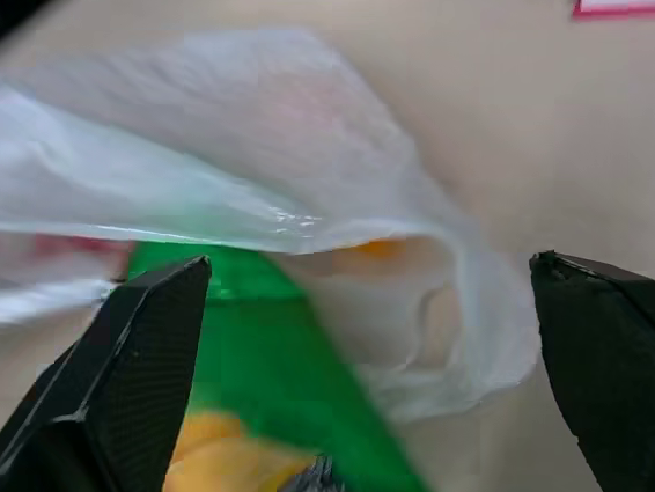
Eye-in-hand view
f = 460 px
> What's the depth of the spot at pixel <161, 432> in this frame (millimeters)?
72 mm
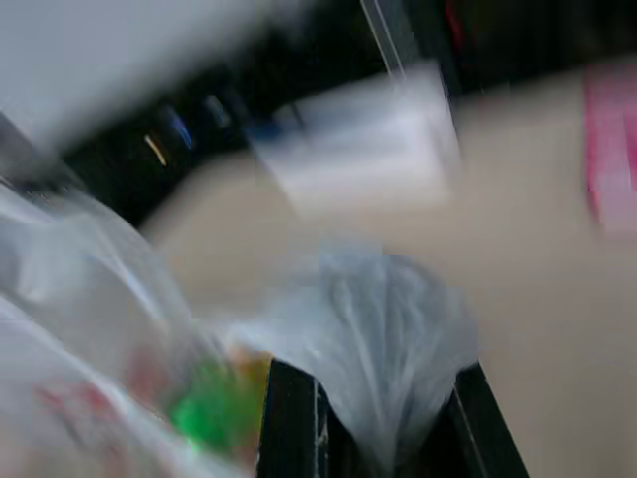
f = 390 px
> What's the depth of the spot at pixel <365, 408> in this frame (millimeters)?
60 mm
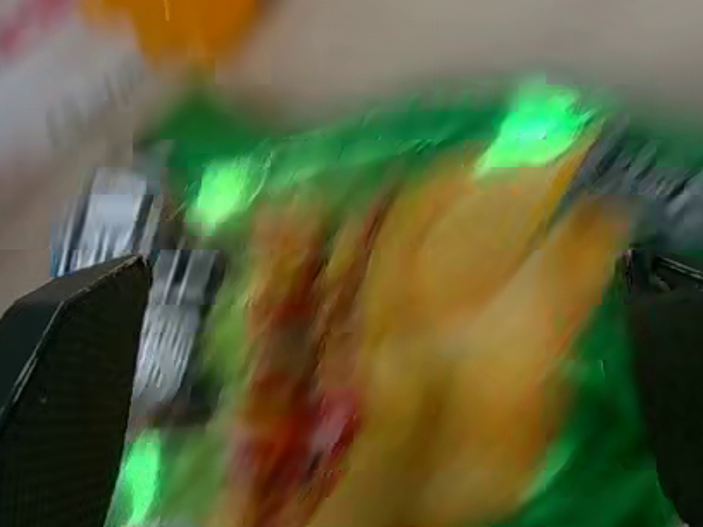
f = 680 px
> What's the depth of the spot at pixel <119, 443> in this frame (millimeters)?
84 mm
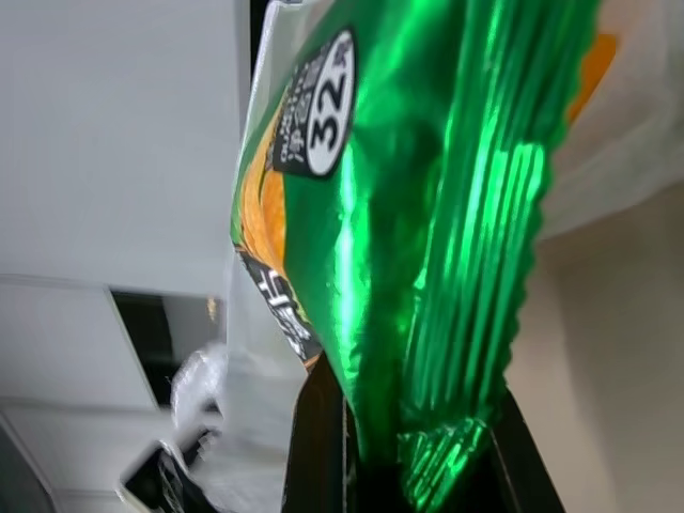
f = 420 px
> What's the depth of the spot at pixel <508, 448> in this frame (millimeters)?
63 mm
